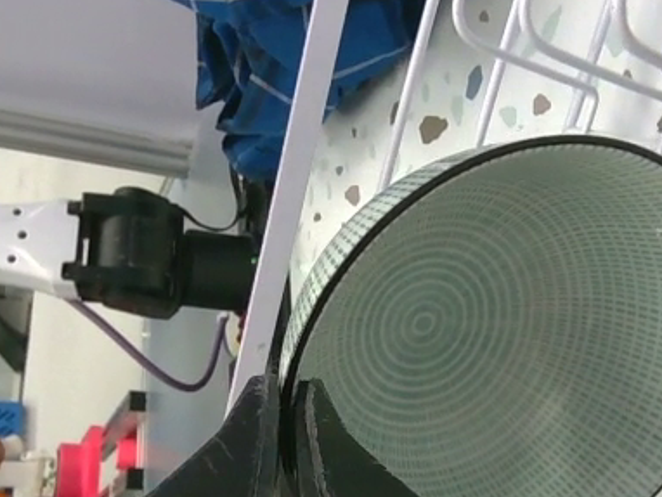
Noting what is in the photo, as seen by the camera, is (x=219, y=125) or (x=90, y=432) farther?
(x=90, y=432)

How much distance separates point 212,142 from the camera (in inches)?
30.53

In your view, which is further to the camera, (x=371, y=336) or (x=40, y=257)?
(x=40, y=257)

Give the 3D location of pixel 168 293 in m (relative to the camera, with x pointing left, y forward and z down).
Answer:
(0.118, 0.489, 0.033)

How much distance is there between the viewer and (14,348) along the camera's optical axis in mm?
2191

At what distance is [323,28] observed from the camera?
0.21 metres

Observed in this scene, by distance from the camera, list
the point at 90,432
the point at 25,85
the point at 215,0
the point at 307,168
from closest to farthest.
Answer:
the point at 307,168 < the point at 215,0 < the point at 25,85 < the point at 90,432

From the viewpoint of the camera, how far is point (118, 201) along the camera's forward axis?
48.3 cm

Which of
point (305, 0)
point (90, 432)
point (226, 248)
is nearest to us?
point (305, 0)

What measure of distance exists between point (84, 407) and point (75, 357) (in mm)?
197

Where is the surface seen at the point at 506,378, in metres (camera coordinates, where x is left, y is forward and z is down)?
(-0.046, 0.177, 0.034)

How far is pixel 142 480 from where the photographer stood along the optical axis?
85.6cm

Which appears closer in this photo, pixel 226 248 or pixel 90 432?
pixel 226 248

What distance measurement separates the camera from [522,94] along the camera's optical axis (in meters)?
0.30

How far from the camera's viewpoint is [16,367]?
2.17 metres

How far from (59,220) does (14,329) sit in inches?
78.15

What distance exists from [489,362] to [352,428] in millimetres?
41

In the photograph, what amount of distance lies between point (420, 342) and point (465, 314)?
0.043ft

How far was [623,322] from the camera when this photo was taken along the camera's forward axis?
170mm

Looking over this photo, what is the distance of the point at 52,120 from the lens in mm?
807

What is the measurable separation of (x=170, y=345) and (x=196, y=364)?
13.6cm

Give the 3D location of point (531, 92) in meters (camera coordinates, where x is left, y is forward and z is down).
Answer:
(-0.083, 0.295, -0.065)

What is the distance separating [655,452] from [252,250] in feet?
1.30
